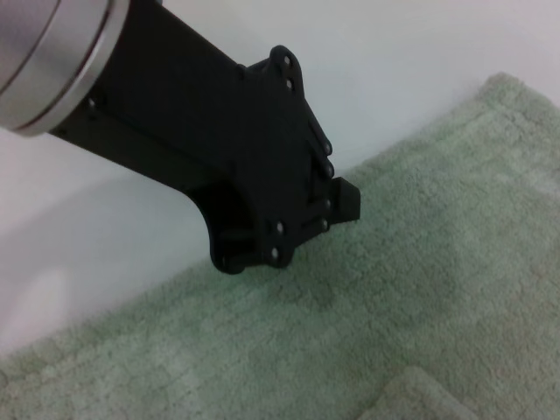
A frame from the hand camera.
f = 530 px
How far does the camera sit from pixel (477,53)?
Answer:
~336 millimeters
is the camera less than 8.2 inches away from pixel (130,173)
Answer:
No
